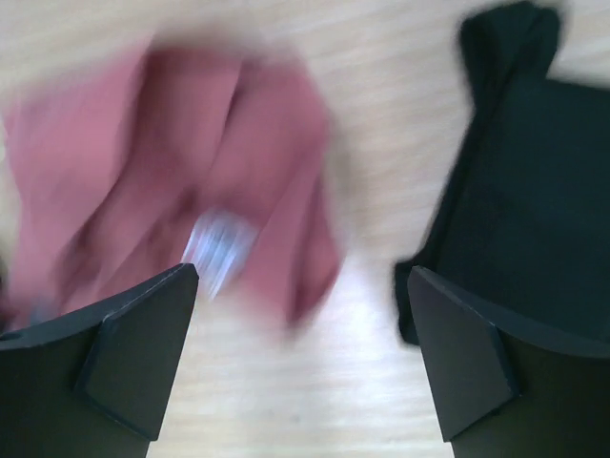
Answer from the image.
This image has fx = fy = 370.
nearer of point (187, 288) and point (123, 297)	point (123, 297)
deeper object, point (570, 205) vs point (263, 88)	point (263, 88)
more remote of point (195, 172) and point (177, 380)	point (177, 380)
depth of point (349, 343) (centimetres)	30.1
